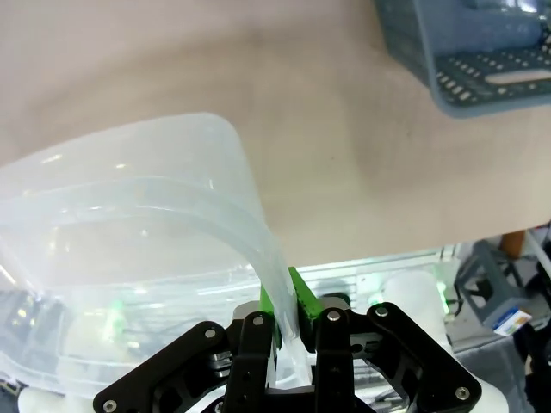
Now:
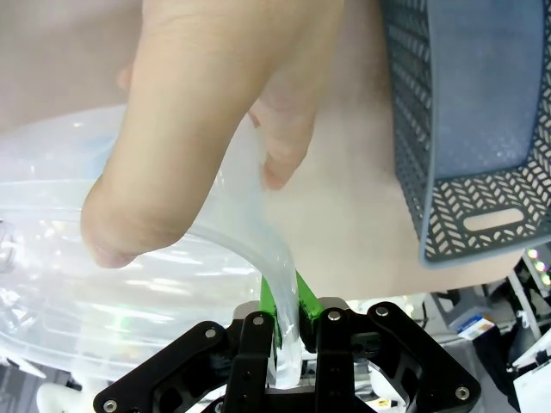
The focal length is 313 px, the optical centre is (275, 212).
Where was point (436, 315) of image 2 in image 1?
[468, 314]
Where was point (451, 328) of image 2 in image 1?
[486, 325]
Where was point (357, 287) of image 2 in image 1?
[370, 233]
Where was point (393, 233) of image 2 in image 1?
[404, 141]
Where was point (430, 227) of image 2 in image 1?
[443, 84]
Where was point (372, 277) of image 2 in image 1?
[387, 215]
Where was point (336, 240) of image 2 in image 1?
[330, 154]
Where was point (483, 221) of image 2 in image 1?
[510, 78]
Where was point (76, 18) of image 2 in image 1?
out of view
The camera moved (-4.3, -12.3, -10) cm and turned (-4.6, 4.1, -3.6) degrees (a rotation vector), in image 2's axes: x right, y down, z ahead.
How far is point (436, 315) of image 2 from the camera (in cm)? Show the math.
Match in image 1: (468, 314)
Lens distortion: too large to triangulate
Depth ≈ 211.2 cm
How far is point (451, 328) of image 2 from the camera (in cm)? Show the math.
Match in image 1: (486, 325)
Lens distortion: too large to triangulate
Depth ≈ 153.1 cm
